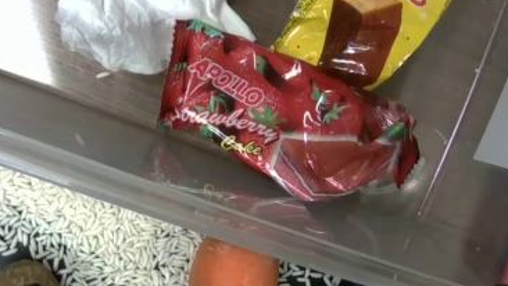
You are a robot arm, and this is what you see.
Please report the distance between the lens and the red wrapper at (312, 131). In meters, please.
0.187 m.
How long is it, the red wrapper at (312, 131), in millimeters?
106 mm.
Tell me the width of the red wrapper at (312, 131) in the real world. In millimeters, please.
50 mm.
